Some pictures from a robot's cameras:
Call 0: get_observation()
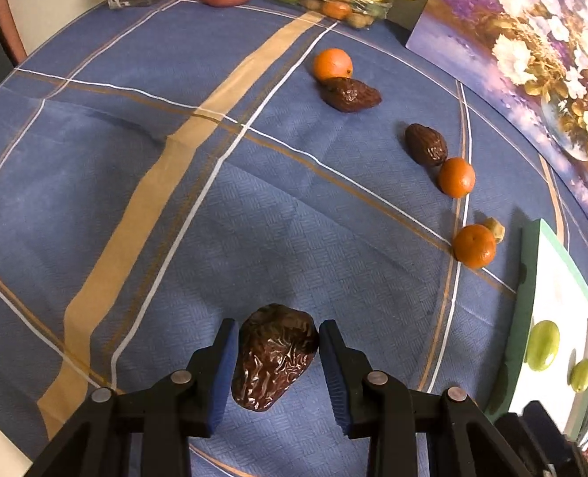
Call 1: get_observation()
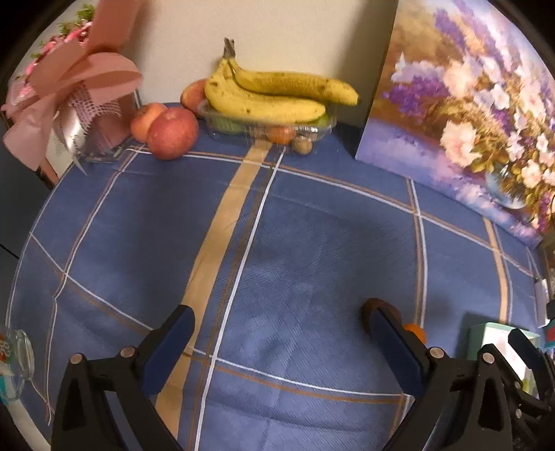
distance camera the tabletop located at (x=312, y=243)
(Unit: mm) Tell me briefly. It's 214 mm away.
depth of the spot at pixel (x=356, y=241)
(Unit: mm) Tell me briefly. It's roughly 219 mm from the lens.
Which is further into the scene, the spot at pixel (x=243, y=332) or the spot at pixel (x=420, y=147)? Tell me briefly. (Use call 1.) Looks like the spot at pixel (x=420, y=147).
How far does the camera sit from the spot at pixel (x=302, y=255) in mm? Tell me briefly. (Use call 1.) It's roughly 208 mm from the lens.
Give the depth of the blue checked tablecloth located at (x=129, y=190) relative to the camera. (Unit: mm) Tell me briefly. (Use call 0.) Looks like 160 mm.
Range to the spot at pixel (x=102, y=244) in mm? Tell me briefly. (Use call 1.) Somewhere near 195 mm.
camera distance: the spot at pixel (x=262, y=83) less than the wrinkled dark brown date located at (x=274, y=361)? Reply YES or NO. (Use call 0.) NO.
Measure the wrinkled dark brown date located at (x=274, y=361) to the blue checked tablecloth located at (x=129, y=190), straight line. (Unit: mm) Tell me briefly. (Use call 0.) Approximately 145 mm.
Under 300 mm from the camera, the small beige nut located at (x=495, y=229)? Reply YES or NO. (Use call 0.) YES.
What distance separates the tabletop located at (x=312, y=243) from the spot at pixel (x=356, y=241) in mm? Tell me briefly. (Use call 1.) Somewhere around 50 mm.
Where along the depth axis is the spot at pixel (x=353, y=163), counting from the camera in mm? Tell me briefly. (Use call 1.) Depth: 276 mm.
